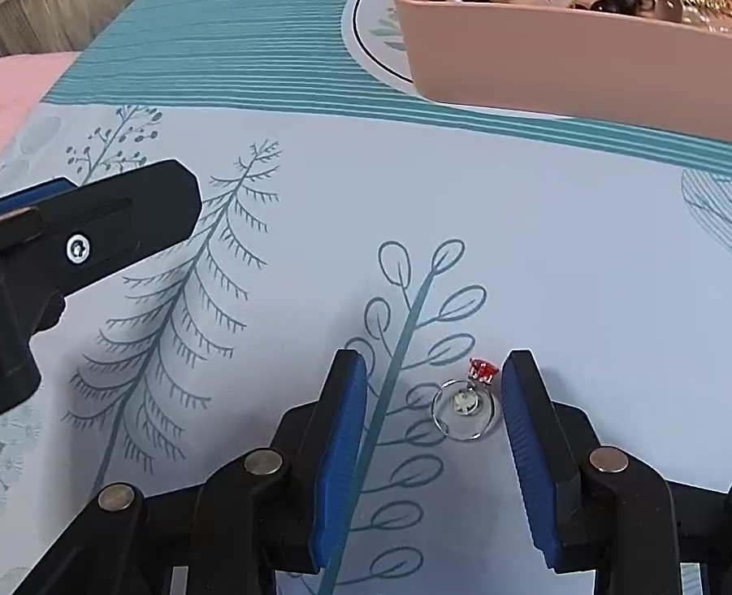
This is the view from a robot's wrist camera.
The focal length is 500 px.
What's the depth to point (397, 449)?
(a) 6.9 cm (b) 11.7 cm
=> b
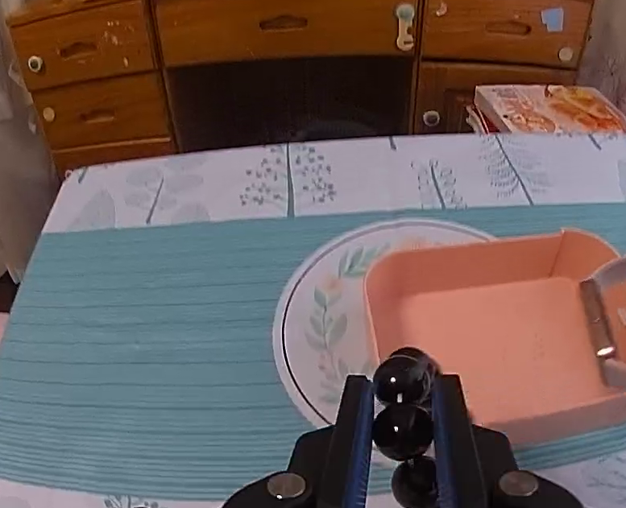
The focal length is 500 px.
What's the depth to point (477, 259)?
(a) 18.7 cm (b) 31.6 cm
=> b
